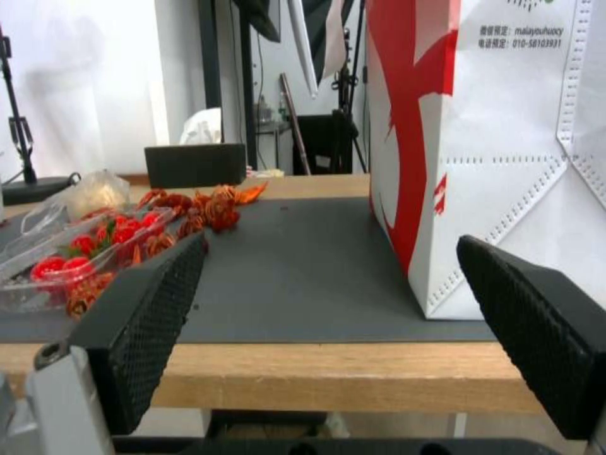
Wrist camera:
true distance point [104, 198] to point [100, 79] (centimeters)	48.5
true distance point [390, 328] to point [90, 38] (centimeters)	98.0
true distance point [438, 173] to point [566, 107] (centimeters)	9.5
